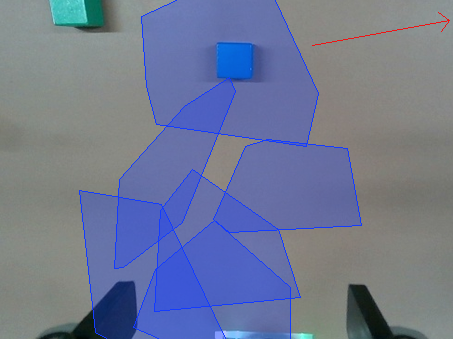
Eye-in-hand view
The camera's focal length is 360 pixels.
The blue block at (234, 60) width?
Maybe 5.4 cm.
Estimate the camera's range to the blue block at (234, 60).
Somewhere near 51.2 cm.
